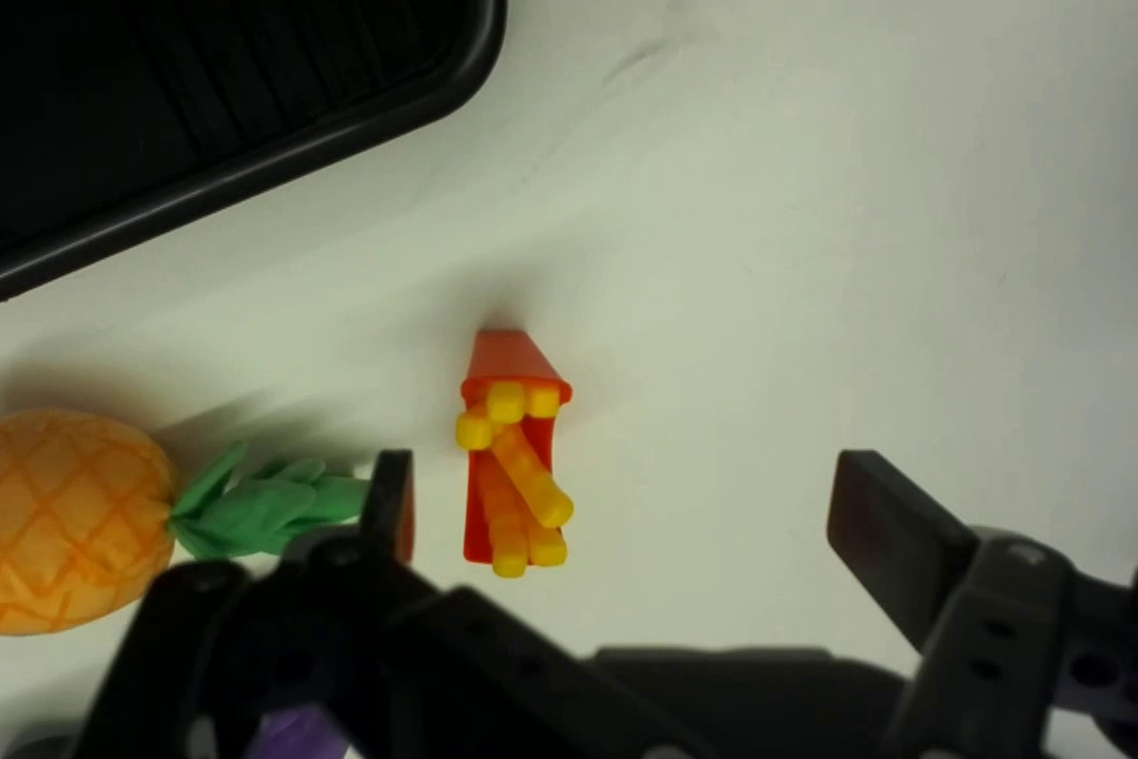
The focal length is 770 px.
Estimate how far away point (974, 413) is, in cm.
34.2
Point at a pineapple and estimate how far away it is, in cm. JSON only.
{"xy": [30, 536], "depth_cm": 26.7}
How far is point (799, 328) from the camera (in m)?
0.324
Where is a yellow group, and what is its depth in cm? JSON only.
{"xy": [527, 504], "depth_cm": 25.4}
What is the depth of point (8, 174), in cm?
29.0
